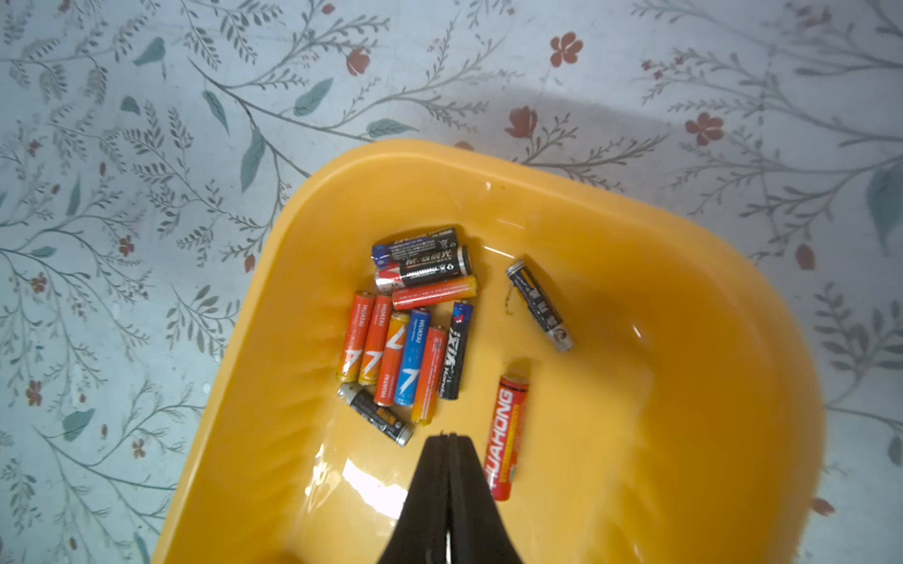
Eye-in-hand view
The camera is 163 mm above the table.
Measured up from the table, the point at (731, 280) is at 63 mm.
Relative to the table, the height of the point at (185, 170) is 0 mm.
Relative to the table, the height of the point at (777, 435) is 54 mm.
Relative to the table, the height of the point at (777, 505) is 56 mm.
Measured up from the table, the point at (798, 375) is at 60 mm.
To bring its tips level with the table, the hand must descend 66 mm.
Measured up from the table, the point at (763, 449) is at 50 mm.
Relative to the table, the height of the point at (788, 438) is 56 mm.
